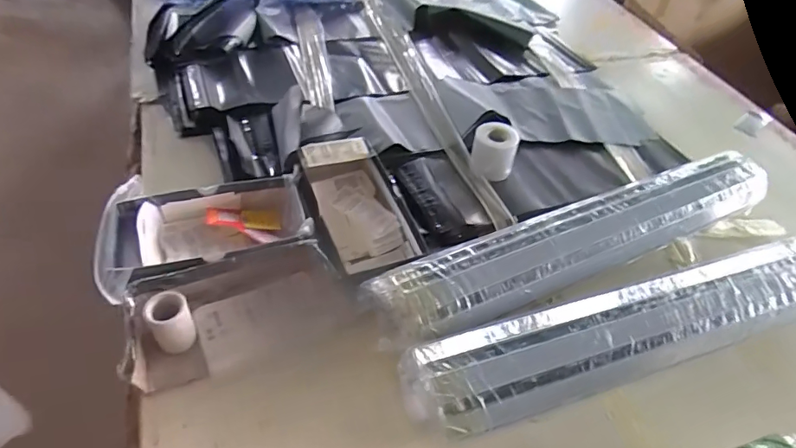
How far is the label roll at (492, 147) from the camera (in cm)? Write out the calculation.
Edge pixels: (495, 121), (495, 181)
Physical size ≈ 9.3 cm
Apparent size = 181 - 121 = 60 px
Focal length ≈ 480 px
Depth = focal length · physical size / apparent size = 480 · 9.3 / 60 = 74.4 cm
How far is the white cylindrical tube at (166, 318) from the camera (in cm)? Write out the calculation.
Edge pixels: (158, 293), (182, 352)
Physical size ≈ 6.9 cm
Apparent size = √((182 - 158)² + (352 - 293)²) = 64 px
Depth = focal length · physical size / apparent size = 480 · 6.9 / 64 = 51.8 cm
